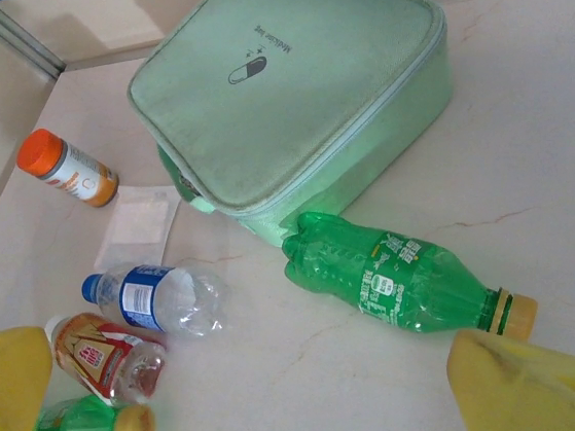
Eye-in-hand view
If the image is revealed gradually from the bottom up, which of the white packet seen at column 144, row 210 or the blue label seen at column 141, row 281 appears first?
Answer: The blue label
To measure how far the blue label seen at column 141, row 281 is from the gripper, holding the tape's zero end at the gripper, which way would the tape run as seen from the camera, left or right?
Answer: Left
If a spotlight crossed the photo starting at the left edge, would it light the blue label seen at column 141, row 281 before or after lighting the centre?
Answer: Before
